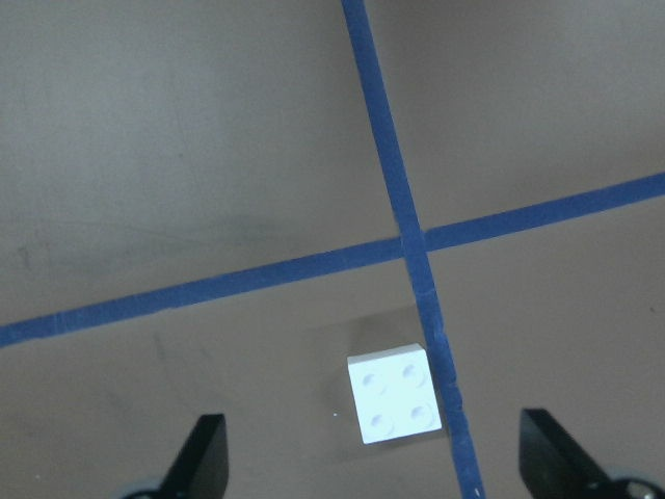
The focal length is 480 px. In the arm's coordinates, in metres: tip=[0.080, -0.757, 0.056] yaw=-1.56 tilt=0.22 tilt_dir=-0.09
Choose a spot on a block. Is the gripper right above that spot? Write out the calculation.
Block: pixel (391, 379)
Going straight down, the gripper lands at: (362, 401)
Offset right in the picture ≈ 0.012 m
Offset up in the picture ≈ 0.008 m
Picture right, in the arm's axes = (cos(yaw), sin(yaw)) = (cos(-1.56), sin(-1.56)) = (0.011, -1.000)
Picture up, in the arm's axes = (-sin(yaw), cos(yaw)) = (1.000, 0.011)
Move = offset right × picture right + offset up × picture up = 0.012 × (0.011, -1.000) + 0.008 × (1.000, 0.011) = (0.008, -0.012) m
New position = tip + move = (0.080, -0.757) + (0.008, -0.012) = (0.088, -0.769) m
Distance to move = √(0.008² + (-0.012)²) = 0.014 m
Lined up (within 0.02 m)? 0.014 < 0.02, so yes
